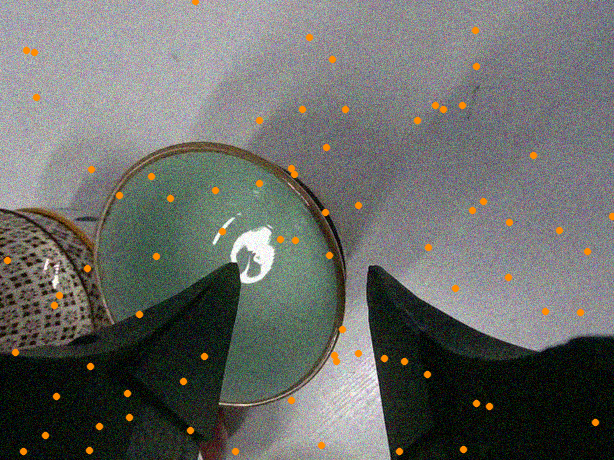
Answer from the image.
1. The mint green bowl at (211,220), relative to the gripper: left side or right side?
left
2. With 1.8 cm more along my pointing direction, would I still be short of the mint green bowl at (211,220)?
yes
